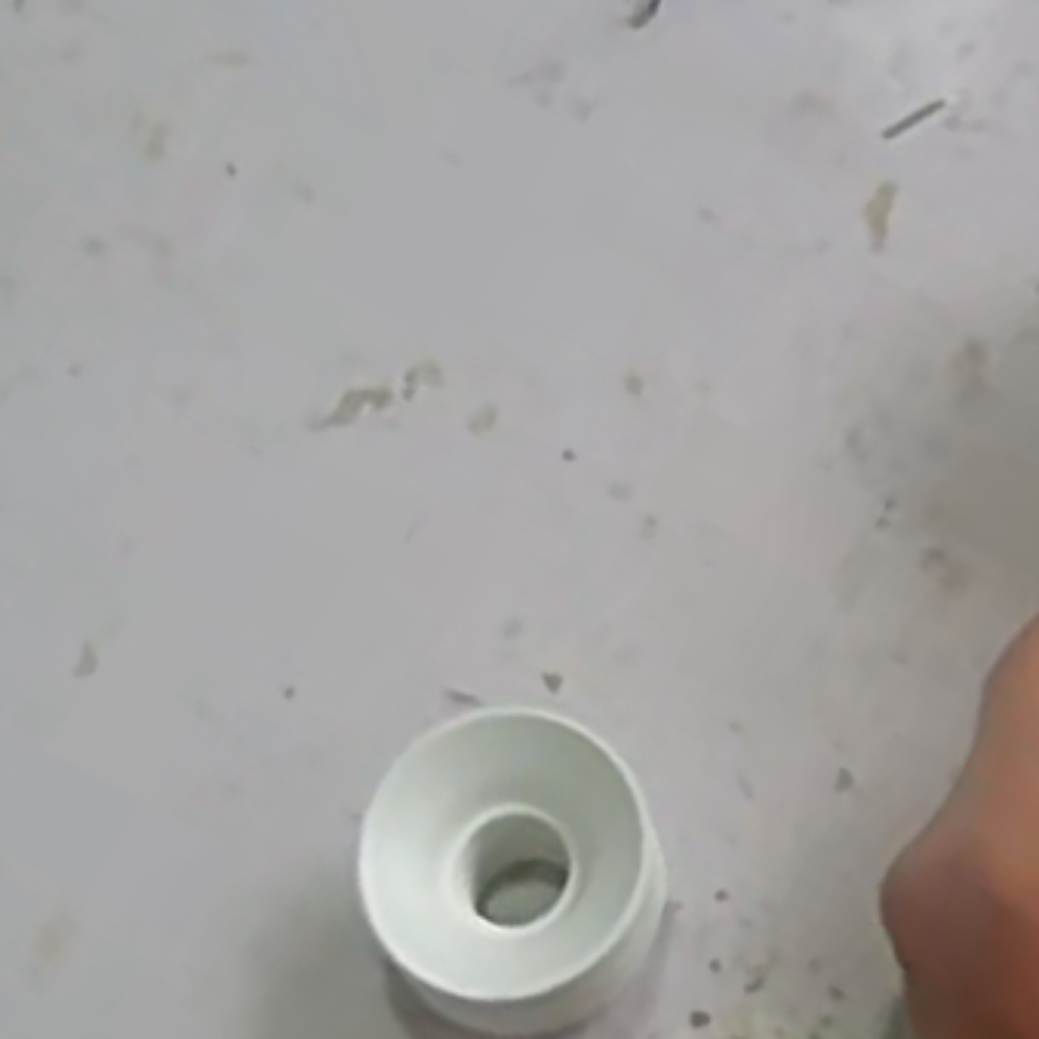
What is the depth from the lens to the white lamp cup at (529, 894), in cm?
38.6
